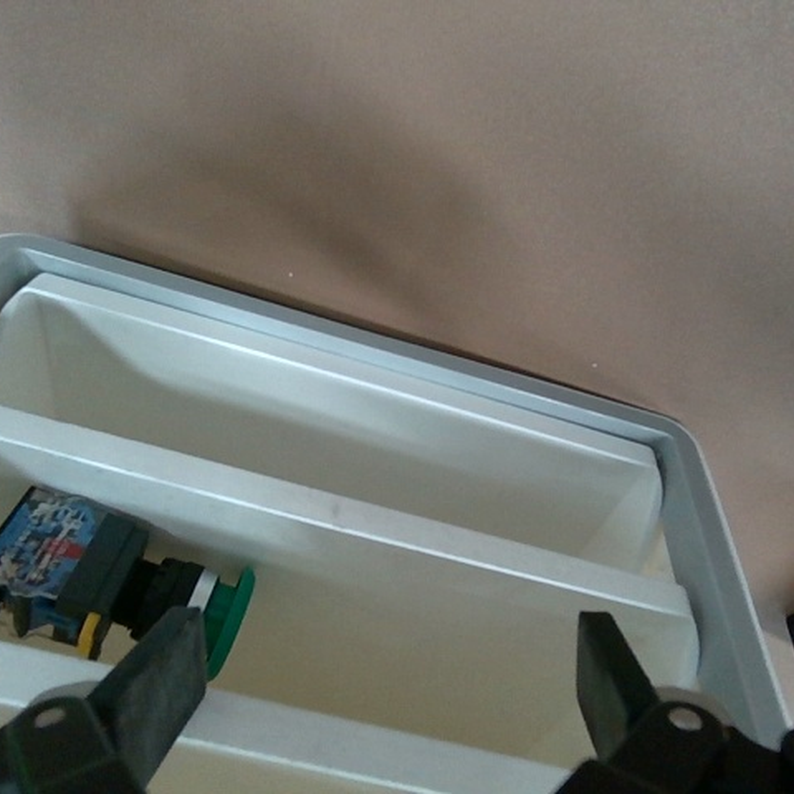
<question>Horizontal and vertical move so the jaws point at the beige drawer fronts at (341, 505)? Give it in mm.</question>
<answer>left: 17 millimetres and up: 28 millimetres</answer>
<question>how far do I still have to push forward to be even with the beige drawer fronts at (341, 505)
Give it in mm.</question>
<answer>35 millimetres</answer>
<question>What's the along-axis gap between the gripper tips and the green-capped button at (111, 578)? Give it in mm.</question>
<answer>31 millimetres</answer>
<question>What's the left-right separation from the fingertips to the green-capped button at (111, 578)? Give it in mm.</question>
<answer>left: 87 millimetres</answer>
<question>How much do I need to move up or down, in my own frame, to center the gripper on the green-capped button at (111, 578)? Give it in mm.</question>
<answer>up: 6 millimetres</answer>
